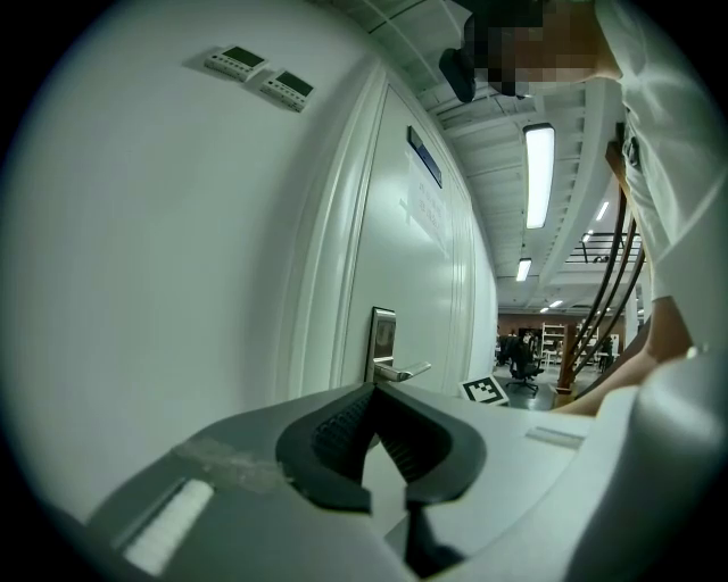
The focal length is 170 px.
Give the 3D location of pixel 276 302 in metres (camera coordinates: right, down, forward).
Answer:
(-0.110, 0.012, 0.195)

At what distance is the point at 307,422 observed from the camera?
0.056m

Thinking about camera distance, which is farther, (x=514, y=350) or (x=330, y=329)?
(x=514, y=350)

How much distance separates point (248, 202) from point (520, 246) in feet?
10.435

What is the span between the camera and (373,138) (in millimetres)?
331

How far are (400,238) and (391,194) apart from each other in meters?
0.110

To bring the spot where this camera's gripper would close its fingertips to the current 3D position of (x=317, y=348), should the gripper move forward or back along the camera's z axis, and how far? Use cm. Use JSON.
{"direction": "forward", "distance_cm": 11.3}

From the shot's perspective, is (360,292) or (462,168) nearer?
(360,292)

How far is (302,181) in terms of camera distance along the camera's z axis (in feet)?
0.699

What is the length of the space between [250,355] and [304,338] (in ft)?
0.218

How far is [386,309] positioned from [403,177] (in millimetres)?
377

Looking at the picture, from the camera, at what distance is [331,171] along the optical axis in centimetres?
22.6

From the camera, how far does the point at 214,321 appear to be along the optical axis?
144 millimetres

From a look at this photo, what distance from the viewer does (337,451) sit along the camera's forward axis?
0.200ft

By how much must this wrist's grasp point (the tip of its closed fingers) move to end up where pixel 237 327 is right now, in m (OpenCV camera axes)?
(-0.151, -0.015, 0.051)

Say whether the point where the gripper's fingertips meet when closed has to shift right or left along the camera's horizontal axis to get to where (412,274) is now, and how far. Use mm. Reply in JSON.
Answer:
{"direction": "right", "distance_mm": 114}

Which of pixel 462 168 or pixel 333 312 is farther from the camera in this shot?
pixel 462 168

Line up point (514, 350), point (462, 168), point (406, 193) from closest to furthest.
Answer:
1. point (406, 193)
2. point (462, 168)
3. point (514, 350)

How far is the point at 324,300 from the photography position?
23.1 cm

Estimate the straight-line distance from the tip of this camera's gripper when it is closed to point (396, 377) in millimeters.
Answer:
241

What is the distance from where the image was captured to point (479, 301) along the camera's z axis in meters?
1.341

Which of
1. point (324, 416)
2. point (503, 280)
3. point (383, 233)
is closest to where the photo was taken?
point (324, 416)

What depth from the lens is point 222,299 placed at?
150 millimetres

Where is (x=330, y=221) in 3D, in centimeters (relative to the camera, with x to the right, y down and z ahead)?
(-5.2, -10.3, 23.1)

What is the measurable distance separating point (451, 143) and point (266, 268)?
1.540 metres

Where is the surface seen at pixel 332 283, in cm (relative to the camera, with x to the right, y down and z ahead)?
(-5.0, -1.4, 24.5)

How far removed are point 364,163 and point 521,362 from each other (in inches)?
137.68
